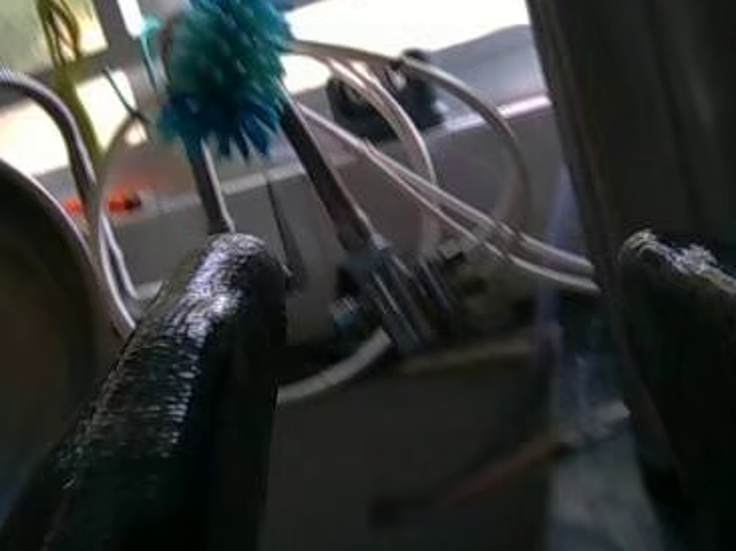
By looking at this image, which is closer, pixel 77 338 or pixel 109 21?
pixel 77 338

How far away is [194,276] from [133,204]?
1.860 ft

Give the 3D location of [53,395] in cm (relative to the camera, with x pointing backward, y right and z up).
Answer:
(-22.7, -8.8, -3.3)

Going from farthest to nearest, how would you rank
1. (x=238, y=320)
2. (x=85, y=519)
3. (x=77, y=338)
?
(x=77, y=338)
(x=238, y=320)
(x=85, y=519)

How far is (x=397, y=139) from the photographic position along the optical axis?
0.562 m

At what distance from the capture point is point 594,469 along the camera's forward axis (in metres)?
0.327

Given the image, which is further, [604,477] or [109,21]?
[109,21]

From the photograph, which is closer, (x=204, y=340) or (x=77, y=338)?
(x=204, y=340)

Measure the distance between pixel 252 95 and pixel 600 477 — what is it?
0.226m

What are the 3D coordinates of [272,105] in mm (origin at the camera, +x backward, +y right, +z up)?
(-380, -47, 81)

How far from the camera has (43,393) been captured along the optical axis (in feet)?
0.748

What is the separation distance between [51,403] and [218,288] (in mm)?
165

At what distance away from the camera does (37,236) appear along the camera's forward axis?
0.765ft

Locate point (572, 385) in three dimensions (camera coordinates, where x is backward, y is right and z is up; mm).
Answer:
(-406, 100, -54)

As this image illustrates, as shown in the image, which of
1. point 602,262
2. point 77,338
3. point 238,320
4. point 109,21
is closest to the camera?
point 238,320

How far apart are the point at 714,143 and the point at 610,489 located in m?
0.138

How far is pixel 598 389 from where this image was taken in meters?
0.390

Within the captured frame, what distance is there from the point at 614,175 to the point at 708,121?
0.037 meters

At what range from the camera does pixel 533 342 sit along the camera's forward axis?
0.493m

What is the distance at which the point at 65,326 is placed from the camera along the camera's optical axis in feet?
0.757

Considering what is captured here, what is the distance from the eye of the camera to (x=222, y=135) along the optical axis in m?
0.383

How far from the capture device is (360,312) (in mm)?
387

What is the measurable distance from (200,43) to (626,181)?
0.217 metres
